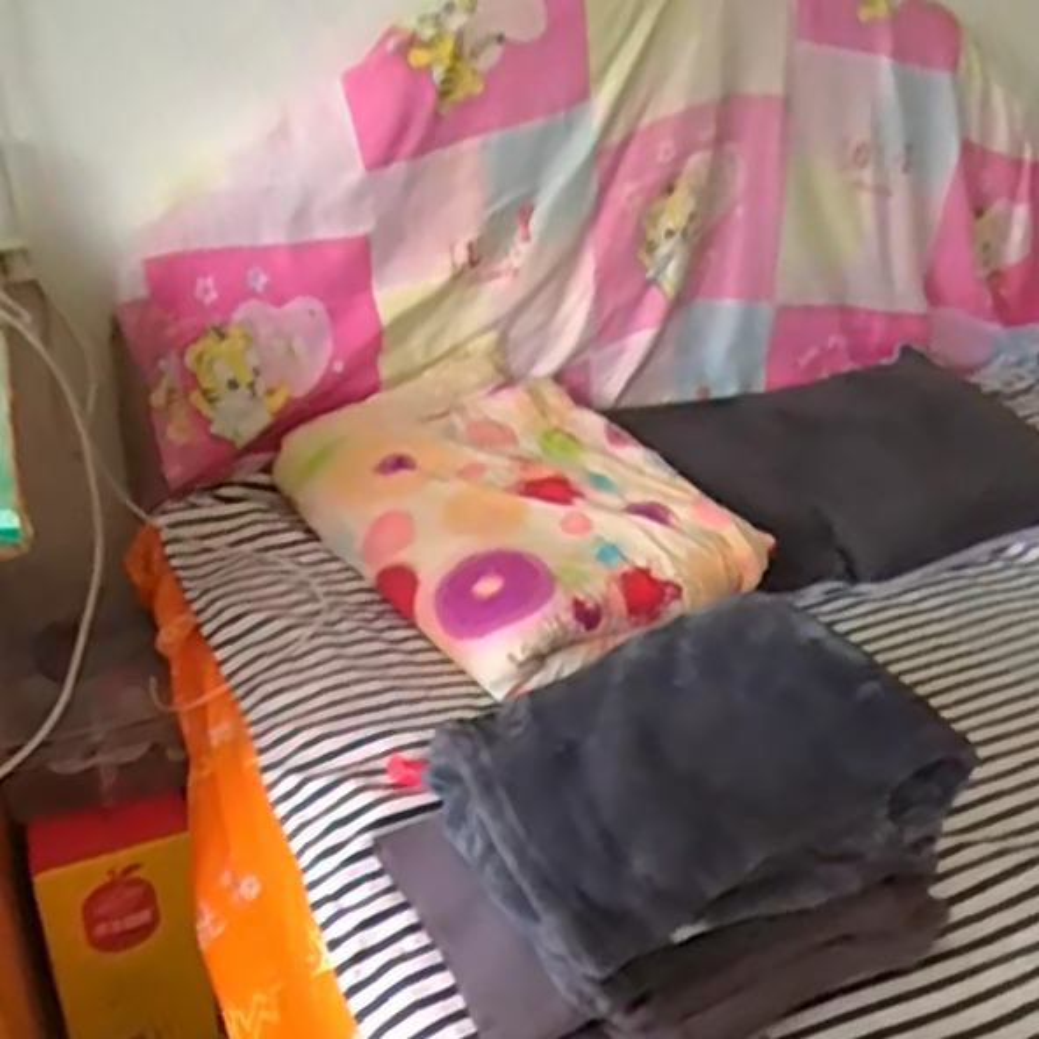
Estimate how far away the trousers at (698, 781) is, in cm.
75.5
